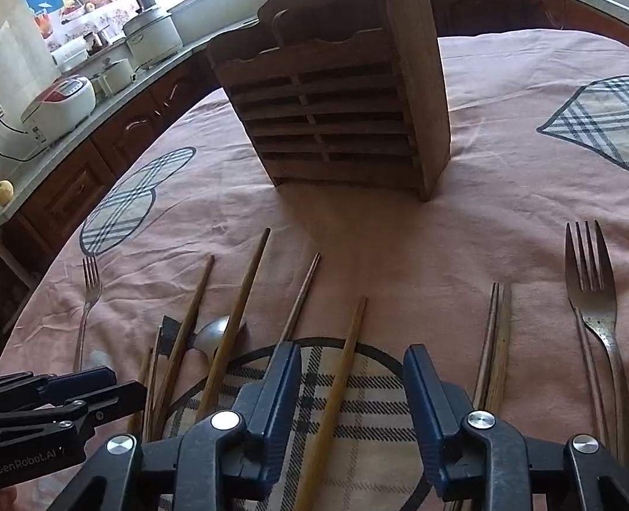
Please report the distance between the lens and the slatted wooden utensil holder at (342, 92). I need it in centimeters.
20.4
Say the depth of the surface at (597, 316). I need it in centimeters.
13.1
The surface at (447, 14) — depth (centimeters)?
107.3
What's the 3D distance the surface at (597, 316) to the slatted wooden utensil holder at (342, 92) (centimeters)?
18.9
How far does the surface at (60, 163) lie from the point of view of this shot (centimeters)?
90.8
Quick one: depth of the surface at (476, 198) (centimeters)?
21.5
